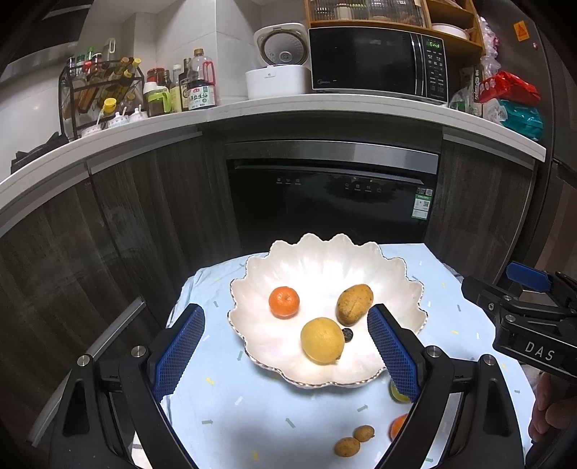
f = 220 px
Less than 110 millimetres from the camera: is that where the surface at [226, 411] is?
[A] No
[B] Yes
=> [A] No
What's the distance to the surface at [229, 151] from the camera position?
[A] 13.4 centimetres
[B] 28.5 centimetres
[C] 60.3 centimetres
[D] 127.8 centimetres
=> [C] 60.3 centimetres
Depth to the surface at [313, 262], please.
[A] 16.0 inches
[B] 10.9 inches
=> [A] 16.0 inches
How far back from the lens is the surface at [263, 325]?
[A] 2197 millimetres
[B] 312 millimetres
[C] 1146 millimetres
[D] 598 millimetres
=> [B] 312 millimetres
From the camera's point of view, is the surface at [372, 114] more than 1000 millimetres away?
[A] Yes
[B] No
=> [B] No
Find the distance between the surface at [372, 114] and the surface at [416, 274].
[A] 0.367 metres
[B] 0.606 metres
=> [A] 0.367 metres
